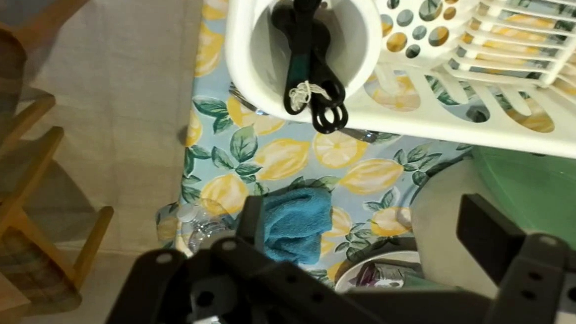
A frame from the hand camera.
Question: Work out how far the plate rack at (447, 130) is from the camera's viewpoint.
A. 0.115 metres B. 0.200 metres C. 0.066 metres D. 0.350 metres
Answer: D.

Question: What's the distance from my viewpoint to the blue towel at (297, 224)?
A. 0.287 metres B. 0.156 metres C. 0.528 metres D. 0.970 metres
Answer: C.

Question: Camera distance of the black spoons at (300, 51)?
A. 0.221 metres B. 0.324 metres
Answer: B.

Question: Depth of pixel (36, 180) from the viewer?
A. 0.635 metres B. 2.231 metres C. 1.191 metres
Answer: C.

